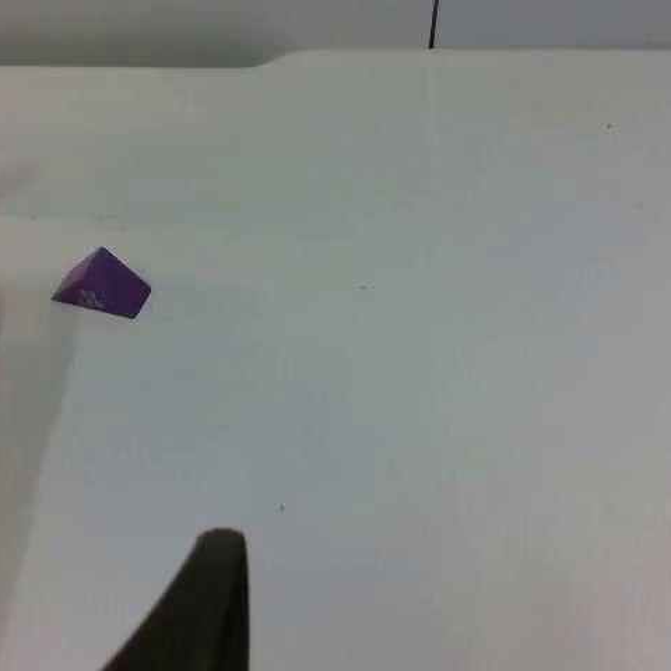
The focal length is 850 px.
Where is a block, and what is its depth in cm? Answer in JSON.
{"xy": [101, 284], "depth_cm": 52.1}
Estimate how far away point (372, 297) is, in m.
0.54
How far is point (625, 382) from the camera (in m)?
0.49
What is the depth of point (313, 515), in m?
0.44
